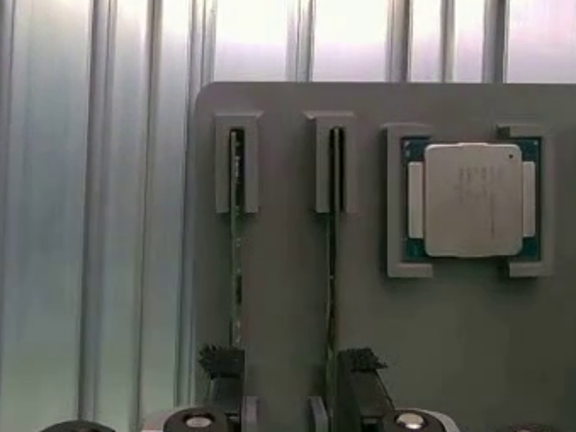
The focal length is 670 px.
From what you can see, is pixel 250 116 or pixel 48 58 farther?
pixel 48 58

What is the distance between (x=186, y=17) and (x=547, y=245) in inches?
6.55

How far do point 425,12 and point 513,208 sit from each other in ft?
0.281

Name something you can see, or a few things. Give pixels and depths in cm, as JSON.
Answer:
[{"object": "inner ram", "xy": [332, 252], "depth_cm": 25.2}, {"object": "processor", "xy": [469, 199], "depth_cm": 25.4}]

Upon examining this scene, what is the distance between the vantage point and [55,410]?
27.0 cm

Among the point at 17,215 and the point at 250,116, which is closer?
the point at 250,116

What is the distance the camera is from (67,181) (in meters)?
0.263

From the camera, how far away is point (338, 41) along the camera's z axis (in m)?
0.266

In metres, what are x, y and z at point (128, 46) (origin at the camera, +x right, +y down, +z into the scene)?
(-0.064, -0.068, 0.261)

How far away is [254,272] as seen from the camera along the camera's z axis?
0.262 metres

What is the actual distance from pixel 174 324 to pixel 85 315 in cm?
3.5

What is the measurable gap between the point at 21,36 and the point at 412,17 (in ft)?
0.515

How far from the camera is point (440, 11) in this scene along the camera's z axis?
0.269 metres

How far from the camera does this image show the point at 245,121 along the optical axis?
0.237 meters

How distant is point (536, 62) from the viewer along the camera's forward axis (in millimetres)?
272

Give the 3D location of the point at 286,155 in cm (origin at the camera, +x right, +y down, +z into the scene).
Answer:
(-0.1, -2.4, 26.0)

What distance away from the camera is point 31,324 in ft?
0.874
